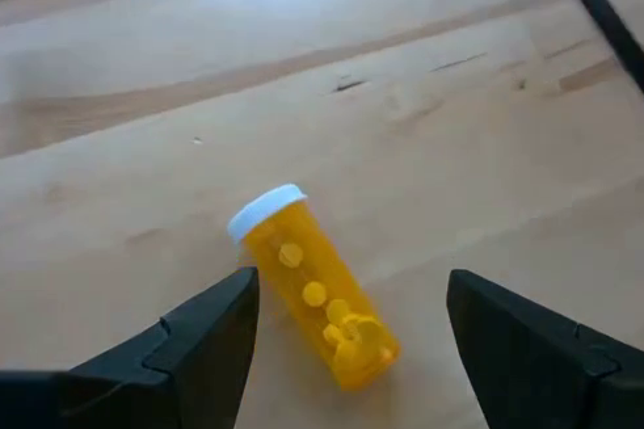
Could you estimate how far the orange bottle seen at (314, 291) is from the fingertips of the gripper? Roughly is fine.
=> 1 inch
